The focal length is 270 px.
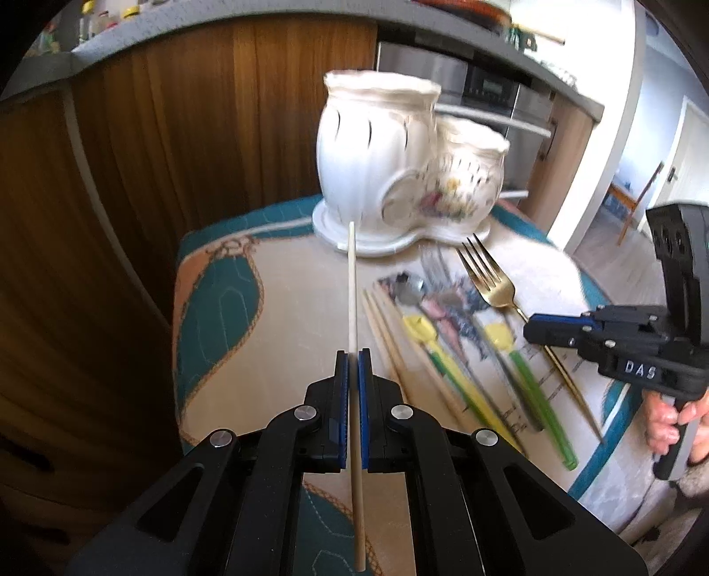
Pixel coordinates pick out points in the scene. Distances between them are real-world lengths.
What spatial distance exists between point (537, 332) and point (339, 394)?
151 millimetres

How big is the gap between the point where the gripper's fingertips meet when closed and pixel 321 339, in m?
0.06

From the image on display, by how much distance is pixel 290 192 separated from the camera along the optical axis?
0.44m

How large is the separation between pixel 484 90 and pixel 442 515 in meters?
0.66

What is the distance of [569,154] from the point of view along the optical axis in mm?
705

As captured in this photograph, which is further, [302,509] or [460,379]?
[460,379]

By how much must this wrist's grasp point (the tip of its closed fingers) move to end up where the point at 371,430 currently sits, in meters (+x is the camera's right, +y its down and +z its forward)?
(0.005, 0.006, -0.057)

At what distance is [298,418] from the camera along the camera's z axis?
76 millimetres

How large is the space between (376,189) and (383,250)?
5.7 centimetres

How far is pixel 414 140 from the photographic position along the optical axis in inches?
6.16

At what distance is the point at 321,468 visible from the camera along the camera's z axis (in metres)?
0.07

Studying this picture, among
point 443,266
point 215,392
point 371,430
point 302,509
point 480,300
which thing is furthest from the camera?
point 443,266

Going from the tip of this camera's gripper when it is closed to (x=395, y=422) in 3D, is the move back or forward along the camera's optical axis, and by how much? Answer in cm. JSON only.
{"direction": "back", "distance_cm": 5.7}

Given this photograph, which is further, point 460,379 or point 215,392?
point 460,379

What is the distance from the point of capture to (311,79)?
1.004ft

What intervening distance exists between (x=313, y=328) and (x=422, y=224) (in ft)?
0.44

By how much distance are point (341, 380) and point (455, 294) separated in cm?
16.0

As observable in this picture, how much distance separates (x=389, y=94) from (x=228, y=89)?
28.3cm

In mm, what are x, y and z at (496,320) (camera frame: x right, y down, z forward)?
(119, 23, 207)

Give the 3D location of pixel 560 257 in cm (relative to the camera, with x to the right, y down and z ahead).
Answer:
(26.4, -4.5, 27.6)

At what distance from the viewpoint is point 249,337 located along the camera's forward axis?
180mm

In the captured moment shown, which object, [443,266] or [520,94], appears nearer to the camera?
[443,266]

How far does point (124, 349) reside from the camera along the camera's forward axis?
0.29m

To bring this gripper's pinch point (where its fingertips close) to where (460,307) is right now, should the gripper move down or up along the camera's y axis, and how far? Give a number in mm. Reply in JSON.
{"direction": "up", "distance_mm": 23}

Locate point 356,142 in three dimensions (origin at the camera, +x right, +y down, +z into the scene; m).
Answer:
(0.001, -0.096, 0.157)

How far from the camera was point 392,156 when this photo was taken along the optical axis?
161mm

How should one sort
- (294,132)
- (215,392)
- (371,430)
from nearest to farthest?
1. (371,430)
2. (215,392)
3. (294,132)
